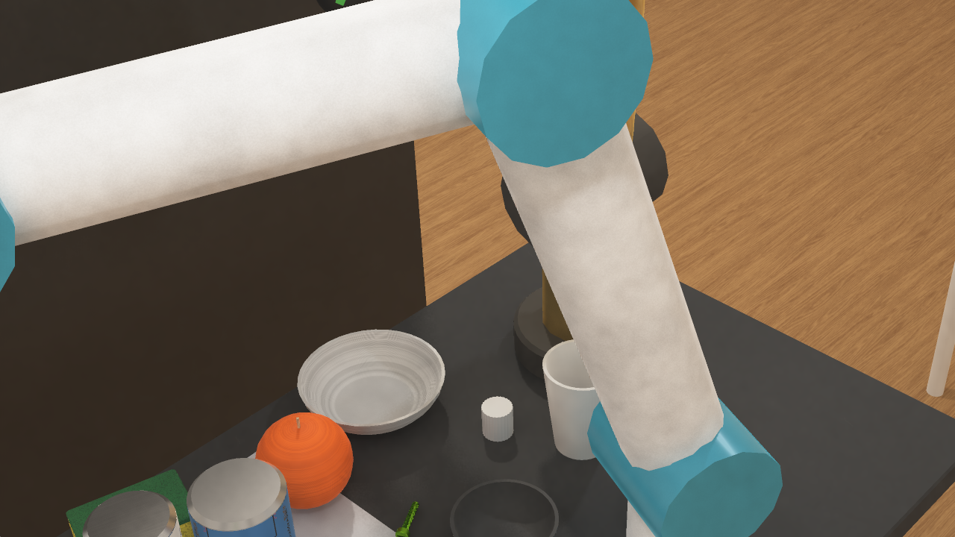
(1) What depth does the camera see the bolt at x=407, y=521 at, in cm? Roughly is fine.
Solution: around 106 cm
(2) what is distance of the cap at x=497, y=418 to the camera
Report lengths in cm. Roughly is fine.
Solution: around 113 cm
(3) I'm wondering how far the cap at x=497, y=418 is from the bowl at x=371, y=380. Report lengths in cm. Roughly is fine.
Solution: around 15 cm
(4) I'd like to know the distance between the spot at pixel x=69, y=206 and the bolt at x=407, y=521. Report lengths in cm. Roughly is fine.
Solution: around 55 cm
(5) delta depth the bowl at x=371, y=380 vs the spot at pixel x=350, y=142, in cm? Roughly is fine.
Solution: around 61 cm
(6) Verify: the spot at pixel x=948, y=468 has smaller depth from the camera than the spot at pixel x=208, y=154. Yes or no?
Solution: no
